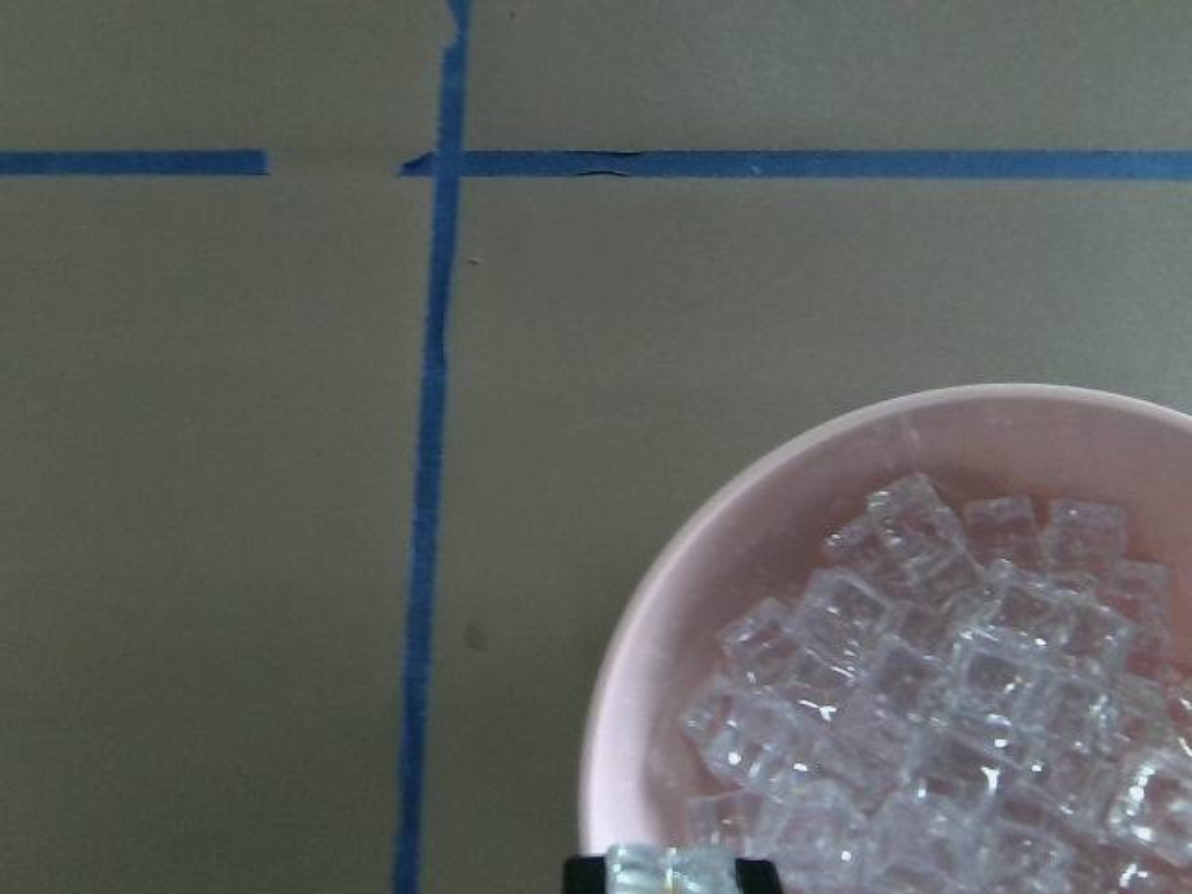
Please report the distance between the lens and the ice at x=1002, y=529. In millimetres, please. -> 255
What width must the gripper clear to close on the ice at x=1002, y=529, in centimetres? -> 1.9
